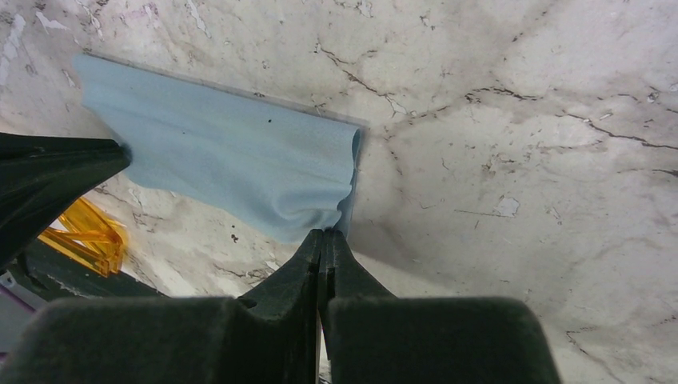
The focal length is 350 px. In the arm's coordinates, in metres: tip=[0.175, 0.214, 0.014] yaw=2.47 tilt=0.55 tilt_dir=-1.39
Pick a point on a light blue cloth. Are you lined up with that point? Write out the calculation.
Light blue cloth: pixel (248, 155)
Going straight down, the gripper lands at: (330, 231)
Offset right in the picture ~ -0.036 m
Offset up in the picture ~ 0.031 m
Picture right, in the arm's axes = (cos(yaw), sin(yaw)) = (cos(2.47), sin(2.47)) = (-0.783, 0.622)
Picture up, in the arm's axes = (-sin(yaw), cos(yaw)) = (-0.622, -0.783)
Move = offset right * picture right + offset up * picture up = -0.036 * (-0.783, 0.622) + 0.031 * (-0.622, -0.783) = (0.009, -0.047) m
Goal = tip + move = (0.175, 0.214) + (0.009, -0.047) = (0.184, 0.167) m
Length of the move = sqrt(0.009**2 + (-0.047)**2) = 0.048 m
Lined up (within 0.02 m)? 0.048 >= 0.02, so no
